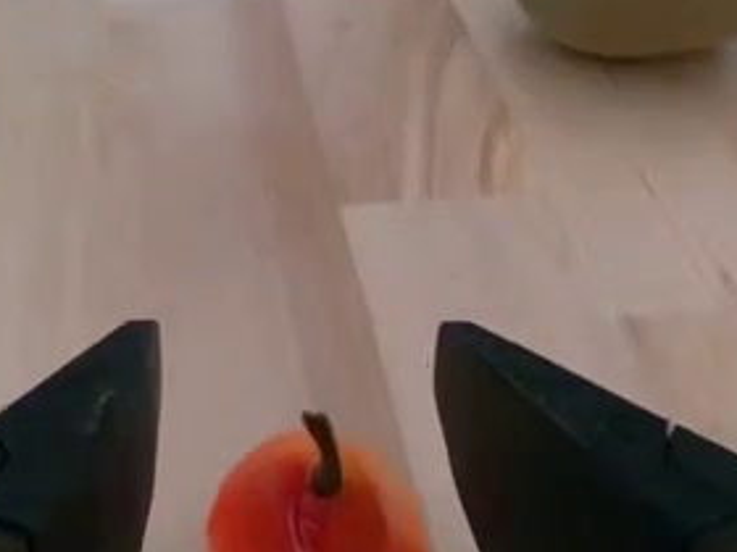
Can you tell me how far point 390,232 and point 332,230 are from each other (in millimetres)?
12

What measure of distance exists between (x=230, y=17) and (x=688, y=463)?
0.567 ft

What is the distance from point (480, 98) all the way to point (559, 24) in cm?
2.5

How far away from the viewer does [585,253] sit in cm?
18.0

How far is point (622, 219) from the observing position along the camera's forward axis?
18.7 cm

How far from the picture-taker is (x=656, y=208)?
0.624ft

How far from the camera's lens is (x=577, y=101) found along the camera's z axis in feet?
0.687

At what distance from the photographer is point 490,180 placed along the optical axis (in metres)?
0.189

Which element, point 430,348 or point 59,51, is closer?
point 430,348

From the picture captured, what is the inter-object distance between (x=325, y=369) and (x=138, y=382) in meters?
0.068

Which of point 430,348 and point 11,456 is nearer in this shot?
point 11,456

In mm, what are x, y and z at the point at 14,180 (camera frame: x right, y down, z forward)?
(-75, -20, 171)

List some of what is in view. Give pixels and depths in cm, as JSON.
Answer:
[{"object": "dark stem", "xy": [325, 458], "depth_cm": 12.0}]

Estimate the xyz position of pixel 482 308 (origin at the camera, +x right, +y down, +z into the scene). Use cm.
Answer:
(2.1, 0.6, 16.8)

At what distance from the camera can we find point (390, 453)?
146 mm

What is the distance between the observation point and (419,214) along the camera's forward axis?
0.180m

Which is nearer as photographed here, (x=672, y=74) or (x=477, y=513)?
(x=477, y=513)

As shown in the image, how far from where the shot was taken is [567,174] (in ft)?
0.635
